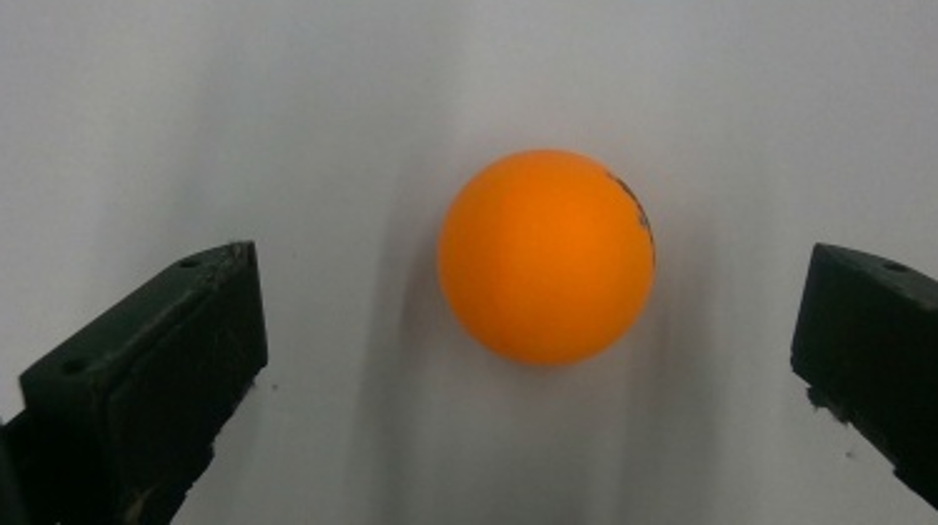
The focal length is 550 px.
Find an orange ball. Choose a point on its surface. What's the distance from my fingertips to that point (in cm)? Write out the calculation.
Where the fingertips would meet: at (526, 261), depth ≈ 11.4 cm
Orange ball: at (549, 253), depth ≈ 9.0 cm
Forward = object depth − fingertip depth = 9.0 − 11.4 = -2.4 cm
Right of the fingertips ≈ 0.2 cm
Down from the fingertips ≈ -0.3 cm
Distance = √(forward² + right² + down²) = √((-2.4)² + 0.2² + (-0.3)²) = 2.4 cm
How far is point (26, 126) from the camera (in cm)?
14.7
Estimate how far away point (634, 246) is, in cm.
9.4
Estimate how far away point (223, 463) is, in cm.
13.0
